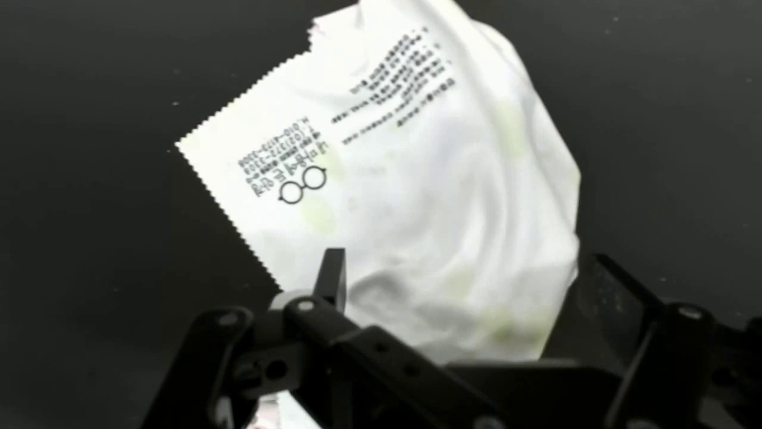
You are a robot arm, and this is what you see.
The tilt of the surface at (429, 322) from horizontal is 11°.
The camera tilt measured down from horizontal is 74°.
